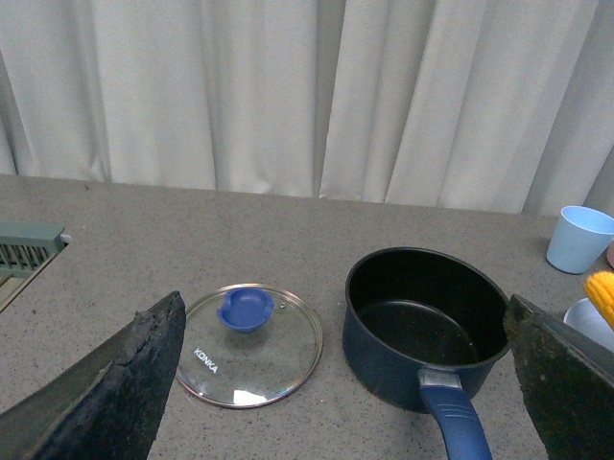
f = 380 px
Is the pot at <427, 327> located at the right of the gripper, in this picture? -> yes
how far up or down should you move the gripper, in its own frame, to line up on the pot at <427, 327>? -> down 26 cm
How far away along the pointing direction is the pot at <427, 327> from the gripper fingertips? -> 27 cm
